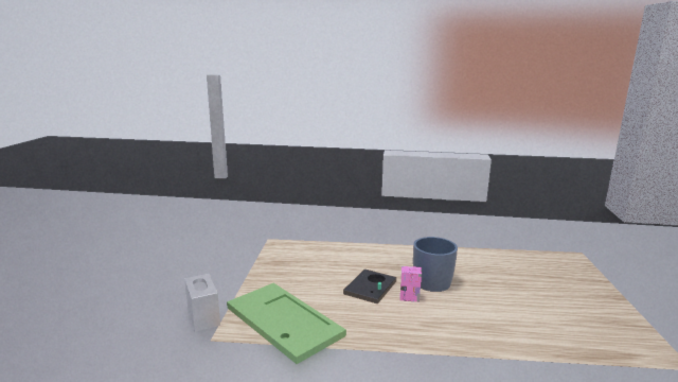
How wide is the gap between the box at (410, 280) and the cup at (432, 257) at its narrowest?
Approx. 15 millimetres
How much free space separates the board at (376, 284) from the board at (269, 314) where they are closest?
Approx. 71 millimetres
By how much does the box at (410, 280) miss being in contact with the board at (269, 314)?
Approx. 123 millimetres
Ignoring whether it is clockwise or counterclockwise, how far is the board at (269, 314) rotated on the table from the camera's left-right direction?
Approx. 47 degrees
